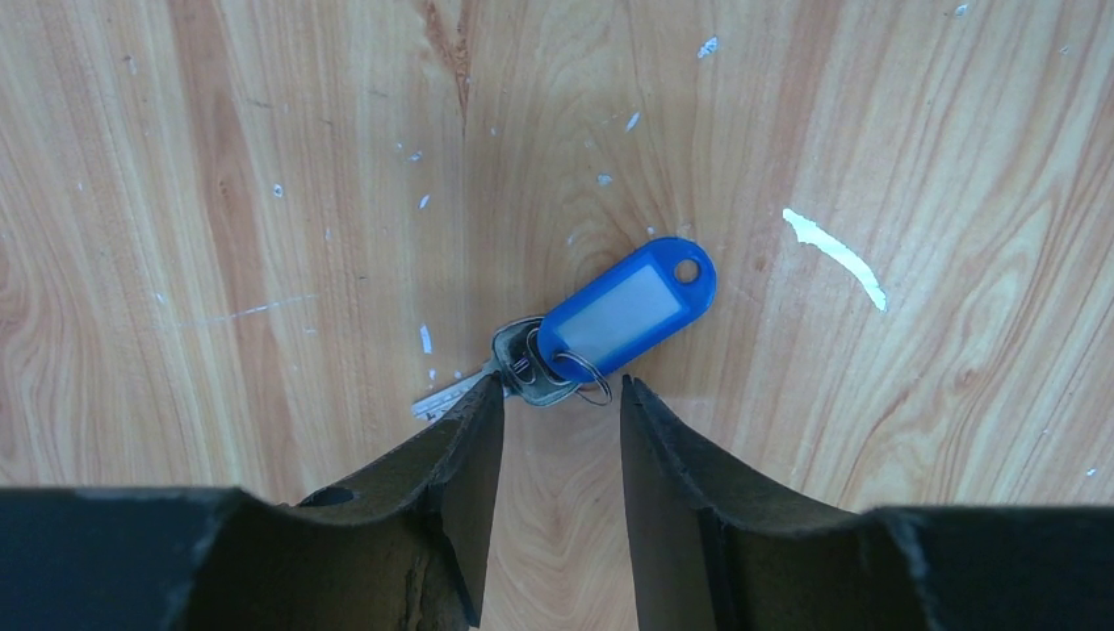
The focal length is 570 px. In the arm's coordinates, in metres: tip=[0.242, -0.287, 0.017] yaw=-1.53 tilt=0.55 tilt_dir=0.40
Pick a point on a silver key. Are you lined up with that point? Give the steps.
Silver key: at (531, 381)
Where the gripper would land: (561, 387)
Error right in the image ≈ -0.009 m
Error up in the image ≈ 0.001 m
Image right, in the arm's axes = (cos(yaw), sin(yaw)) = (cos(-1.53), sin(-1.53)) = (0.041, -0.999)
Image up, in the arm's axes = (-sin(yaw), cos(yaw)) = (0.999, 0.041)
Move = error right × image right + error up × image up = -0.009 × (0.041, -0.999) + 0.001 × (0.999, 0.041) = (0.001, 0.009) m
New position = tip + move = (0.242, -0.287) + (0.001, 0.009) = (0.243, -0.278) m
Length of the move = √(0.001² + 0.009²) = 0.009 m
Lined up (within 0.02 m)? 0.009 < 0.02, so yes
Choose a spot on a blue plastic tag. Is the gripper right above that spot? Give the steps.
Blue plastic tag: at (636, 305)
Where the gripper would land: (561, 387)
Error right in the image ≈ 0.018 m
Error up in the image ≈ 0.025 m
Image right, in the arm's axes = (cos(yaw), sin(yaw)) = (cos(-1.53), sin(-1.53)) = (0.041, -0.999)
Image up, in the arm's axes = (-sin(yaw), cos(yaw)) = (0.999, 0.041)
Move = error right × image right + error up × image up = 0.018 × (0.041, -0.999) + 0.025 × (0.999, 0.041) = (0.026, -0.017) m
New position = tip + move = (0.242, -0.287) + (0.026, -0.017) = (0.268, -0.304) m
Length of the move = √(0.026² + (-0.017)²) = 0.031 m
Lined up (within 0.02 m)? 0.031 ≥ 0.02, so no
